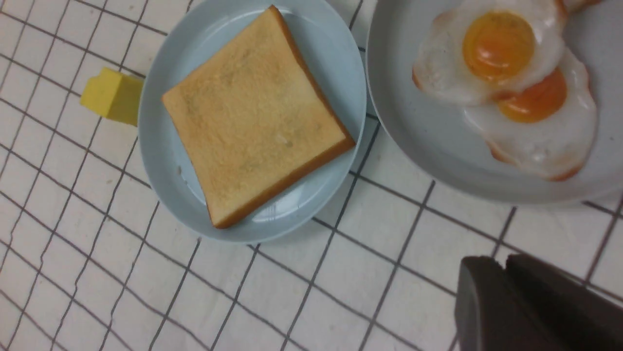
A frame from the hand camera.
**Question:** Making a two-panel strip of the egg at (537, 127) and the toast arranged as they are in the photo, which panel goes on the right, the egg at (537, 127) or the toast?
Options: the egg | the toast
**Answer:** the egg

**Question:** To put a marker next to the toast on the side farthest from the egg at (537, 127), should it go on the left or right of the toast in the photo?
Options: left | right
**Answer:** left

